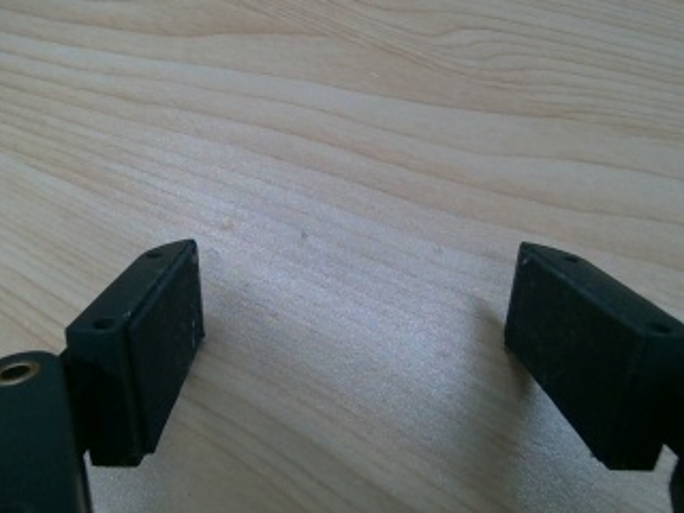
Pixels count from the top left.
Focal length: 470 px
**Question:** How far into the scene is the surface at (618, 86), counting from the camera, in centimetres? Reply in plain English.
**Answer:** The range from the camera to the surface at (618, 86) is 14.5 centimetres.

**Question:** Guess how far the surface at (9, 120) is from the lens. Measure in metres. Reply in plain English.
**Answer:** From where the picture was taken, the surface at (9, 120) is about 0.129 metres away.

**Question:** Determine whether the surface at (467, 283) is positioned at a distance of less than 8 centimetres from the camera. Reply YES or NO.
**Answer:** NO

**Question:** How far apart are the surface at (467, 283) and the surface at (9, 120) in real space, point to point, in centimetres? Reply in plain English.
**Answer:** From the surface at (467, 283) to the surface at (9, 120) it is 13.6 centimetres.

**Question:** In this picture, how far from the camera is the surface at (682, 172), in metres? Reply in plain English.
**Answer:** The z-distance from the camera to the surface at (682, 172) is 0.130 metres.

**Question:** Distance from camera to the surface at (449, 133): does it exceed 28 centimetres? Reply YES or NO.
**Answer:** NO

